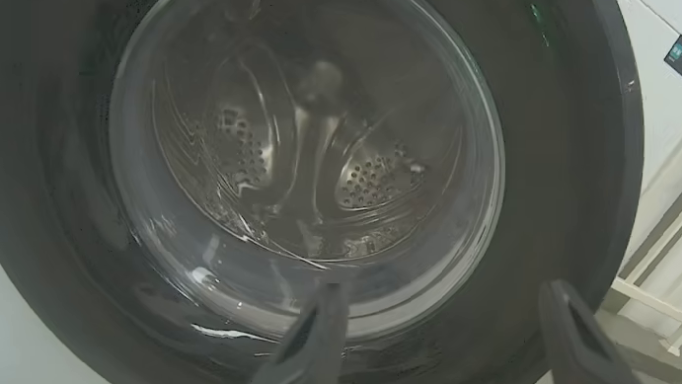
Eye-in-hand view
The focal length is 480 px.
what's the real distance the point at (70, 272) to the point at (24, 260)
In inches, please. 1.3
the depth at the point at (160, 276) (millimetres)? 447
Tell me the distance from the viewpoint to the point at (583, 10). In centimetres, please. 29.1
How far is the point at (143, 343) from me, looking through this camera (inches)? 17.6
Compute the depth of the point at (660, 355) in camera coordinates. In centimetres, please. 153.7
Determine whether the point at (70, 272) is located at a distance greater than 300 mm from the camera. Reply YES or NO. YES
